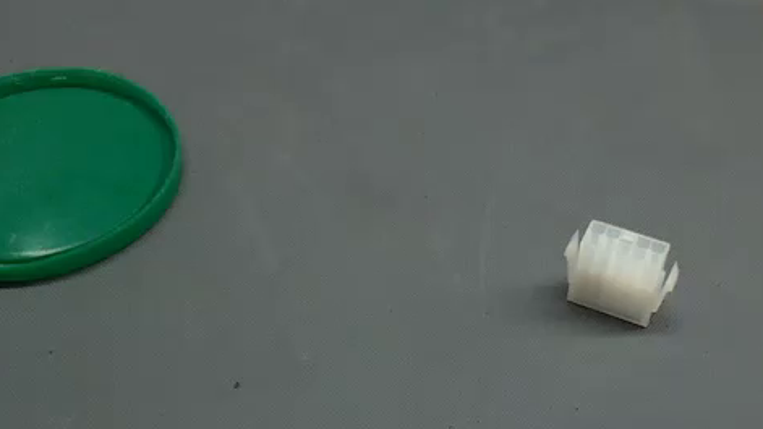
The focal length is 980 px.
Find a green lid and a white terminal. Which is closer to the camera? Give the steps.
Green lid: at (46, 172), depth ≈ 30.7 cm
White terminal: at (621, 276), depth ≈ 27.0 cm
Depths: 27.0 < 30.7
Closer to the camera: white terminal
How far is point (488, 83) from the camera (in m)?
0.340
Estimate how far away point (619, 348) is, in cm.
27.5
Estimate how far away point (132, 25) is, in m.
0.356
